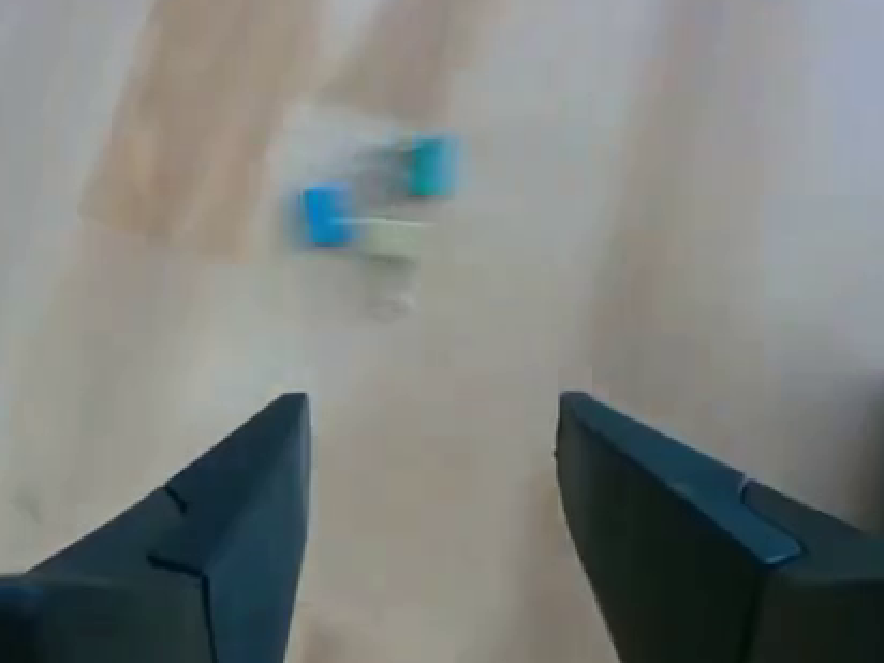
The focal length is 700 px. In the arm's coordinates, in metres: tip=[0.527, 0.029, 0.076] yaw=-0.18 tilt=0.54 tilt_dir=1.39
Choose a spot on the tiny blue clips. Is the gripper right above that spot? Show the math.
Tiny blue clips: at (327, 217)
Spot straight below the gripper: (421, 427)
Offset right in the picture ~ -0.026 m
Offset up in the picture ~ 0.057 m
Picture right, in the arm's axes = (cos(yaw), sin(yaw)) = (cos(-0.18), sin(-0.18)) = (0.984, -0.179)
Picture up, in the arm's axes = (-sin(yaw), cos(yaw)) = (0.179, 0.984)
Move = offset right * picture right + offset up * picture up = -0.026 * (0.984, -0.179) + 0.057 * (0.179, 0.984) = (-0.015, 0.061) m
Goal = tip + move = (0.527, 0.029) + (-0.015, 0.061) = (0.512, 0.090) m
Distance to move = sqrt((-0.015)**2 + 0.061**2) = 0.063 m
Lined up (within 0.02 m)? 0.063 >= 0.02, so no
